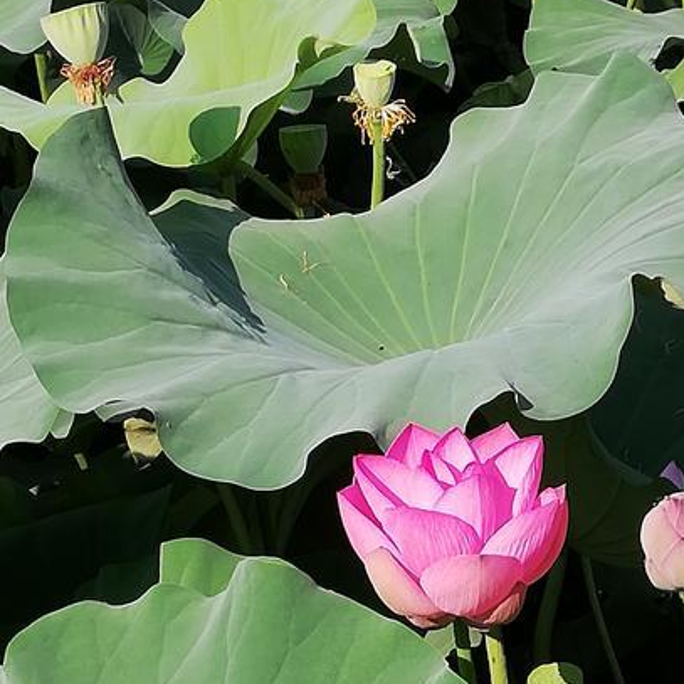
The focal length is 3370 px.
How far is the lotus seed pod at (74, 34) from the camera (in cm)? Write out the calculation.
Edges: (41, 28), (108, 28)
Physical span: about 7.1 cm
Span in the image = 108 - 41 = 67 px
Depth = focal length * physical span / span in the image = 3370 * 7.1 / 67 = 357.1 cm
